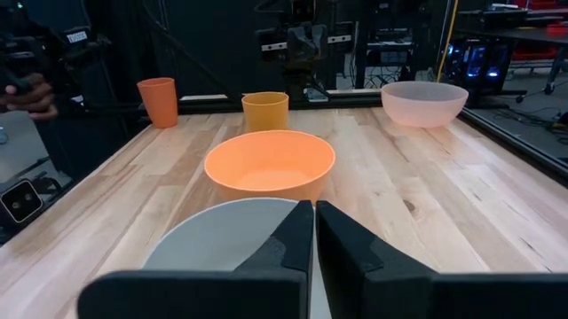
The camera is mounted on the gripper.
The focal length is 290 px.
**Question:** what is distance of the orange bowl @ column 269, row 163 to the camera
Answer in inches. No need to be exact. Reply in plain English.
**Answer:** The orange bowl @ column 269, row 163 sits 18 inches from the camera.

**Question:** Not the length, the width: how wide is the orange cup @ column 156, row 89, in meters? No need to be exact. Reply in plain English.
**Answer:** Measured across, the orange cup @ column 156, row 89 comes to 0.07 meters.

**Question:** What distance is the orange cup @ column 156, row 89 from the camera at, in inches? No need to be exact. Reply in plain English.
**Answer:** Relative to the camera, the orange cup @ column 156, row 89 sits at a depth of 25 inches.

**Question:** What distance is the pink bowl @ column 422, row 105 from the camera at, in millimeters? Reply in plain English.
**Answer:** The camera sees the pink bowl @ column 422, row 105 at a depth of 566 millimeters.

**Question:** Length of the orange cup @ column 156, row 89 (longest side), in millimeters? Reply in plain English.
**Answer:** Measured along its longest side, the orange cup @ column 156, row 89 is about 120 millimeters.

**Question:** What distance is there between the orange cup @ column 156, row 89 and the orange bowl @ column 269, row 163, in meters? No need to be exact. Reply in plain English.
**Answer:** The distance of the orange cup @ column 156, row 89 from the orange bowl @ column 269, row 163 is about 0.35 meters.

